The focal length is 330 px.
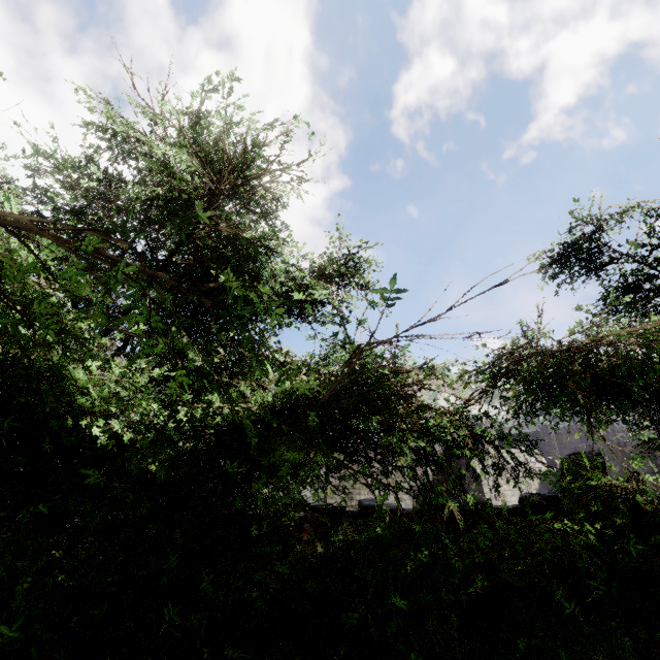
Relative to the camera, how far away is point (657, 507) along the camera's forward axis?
10.6ft

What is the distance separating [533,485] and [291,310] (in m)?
30.8

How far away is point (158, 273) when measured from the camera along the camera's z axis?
1.35 metres

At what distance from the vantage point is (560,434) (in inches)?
1410

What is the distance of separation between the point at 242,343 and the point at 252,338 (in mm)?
44

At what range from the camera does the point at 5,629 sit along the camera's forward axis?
164 centimetres

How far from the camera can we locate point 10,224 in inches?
50.0

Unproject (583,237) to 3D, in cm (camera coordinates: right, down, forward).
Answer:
(493, -180, 642)

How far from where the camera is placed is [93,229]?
1.30 metres

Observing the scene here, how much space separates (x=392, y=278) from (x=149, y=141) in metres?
4.47

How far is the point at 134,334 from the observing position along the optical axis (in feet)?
10.7

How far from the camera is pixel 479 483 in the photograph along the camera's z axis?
23.1 m

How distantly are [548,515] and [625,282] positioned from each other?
15.5 ft

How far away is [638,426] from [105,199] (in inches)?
343

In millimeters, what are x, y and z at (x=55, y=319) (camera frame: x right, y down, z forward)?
(-870, -34, 1045)

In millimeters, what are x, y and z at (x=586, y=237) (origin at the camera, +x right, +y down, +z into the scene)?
(4957, -1785, 6383)

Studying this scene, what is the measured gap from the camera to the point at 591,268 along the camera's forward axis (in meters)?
6.41
